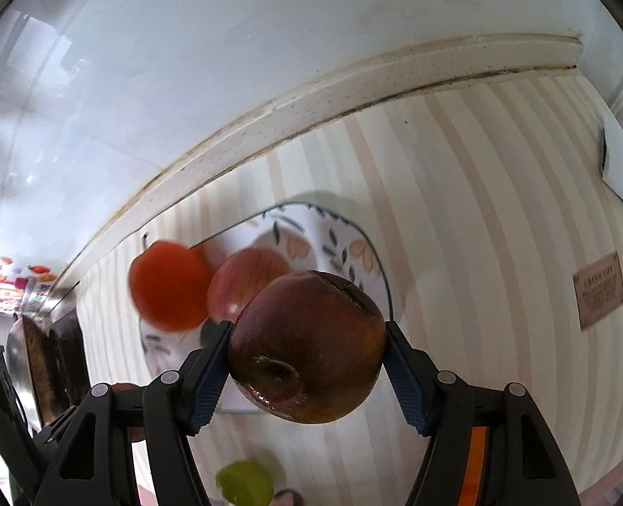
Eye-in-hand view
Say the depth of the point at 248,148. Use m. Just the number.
0.248

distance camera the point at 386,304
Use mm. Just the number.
160

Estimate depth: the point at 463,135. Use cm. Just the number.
18.2

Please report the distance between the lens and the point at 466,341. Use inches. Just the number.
6.3

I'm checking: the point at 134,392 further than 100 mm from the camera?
no

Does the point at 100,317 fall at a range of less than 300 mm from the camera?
no

